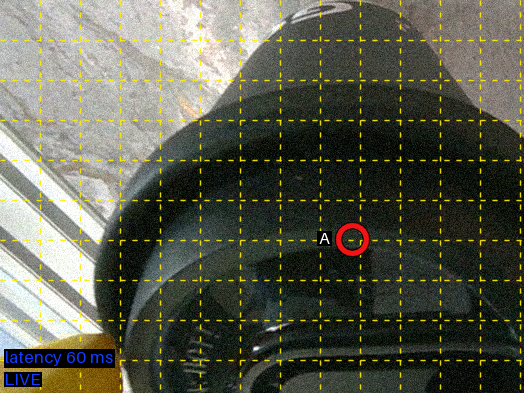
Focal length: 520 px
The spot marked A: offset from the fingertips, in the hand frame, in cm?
right 0.0, then up 3.4, then back 1.3
